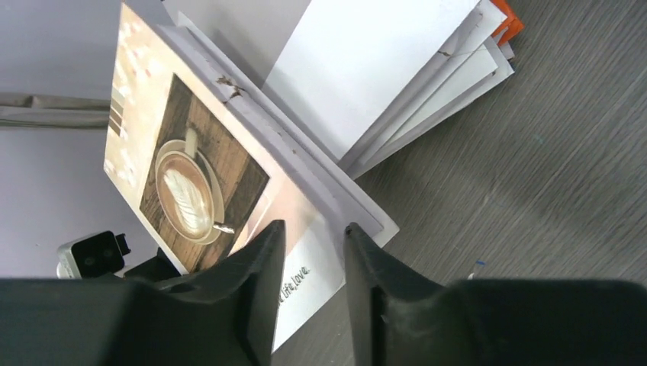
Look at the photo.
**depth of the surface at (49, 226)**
24.3 in.

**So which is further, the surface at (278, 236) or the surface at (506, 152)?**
The surface at (506, 152).

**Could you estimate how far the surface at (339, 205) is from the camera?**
7.0 in.

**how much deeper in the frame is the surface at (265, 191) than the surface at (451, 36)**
1.6 in.

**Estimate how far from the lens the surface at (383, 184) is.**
13.8 in.

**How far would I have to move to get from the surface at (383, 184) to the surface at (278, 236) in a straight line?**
9.3 in.

